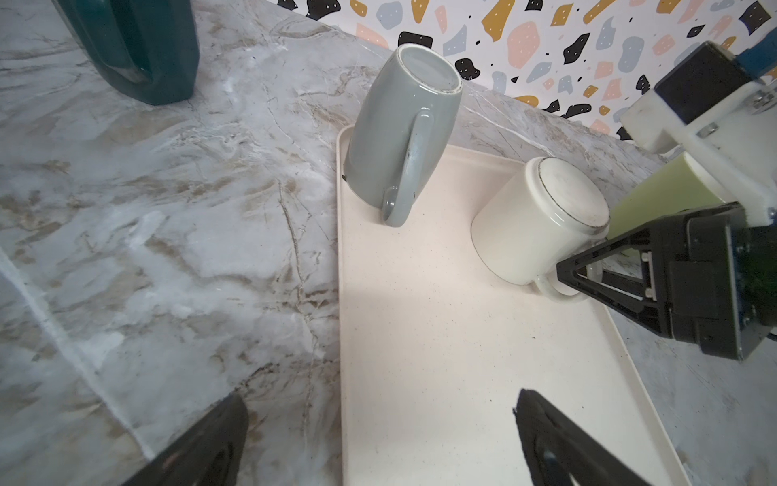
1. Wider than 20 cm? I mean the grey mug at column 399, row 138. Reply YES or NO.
NO
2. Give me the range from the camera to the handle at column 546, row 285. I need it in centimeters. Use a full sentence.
The handle at column 546, row 285 lies at roughly 25.3 cm from the camera.
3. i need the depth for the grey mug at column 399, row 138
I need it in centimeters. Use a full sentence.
The grey mug at column 399, row 138 sits 19.6 cm from the camera.
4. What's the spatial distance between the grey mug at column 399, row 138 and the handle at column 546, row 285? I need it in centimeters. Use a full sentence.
The grey mug at column 399, row 138 and the handle at column 546, row 285 are 18.5 cm apart.
